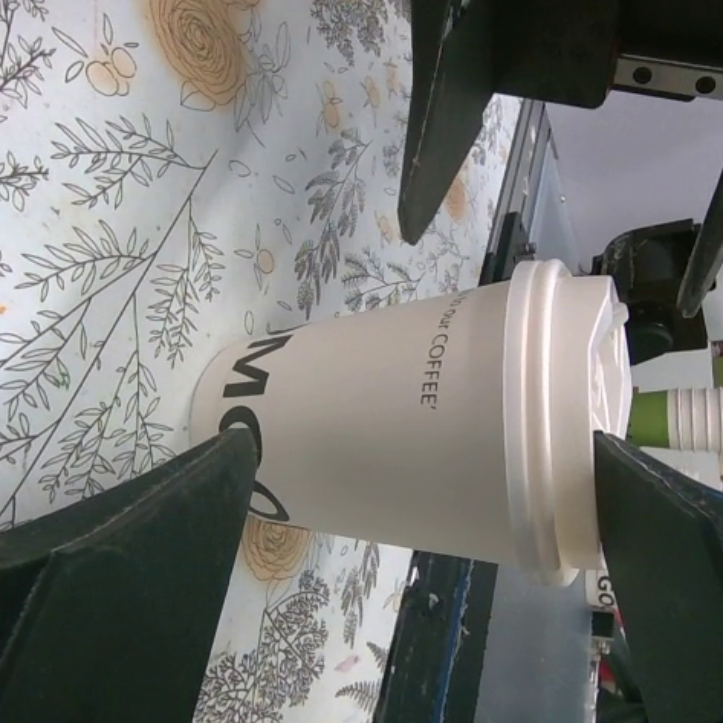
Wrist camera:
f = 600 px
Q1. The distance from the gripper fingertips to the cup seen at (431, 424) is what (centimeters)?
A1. Approximately 1.2 centimeters.

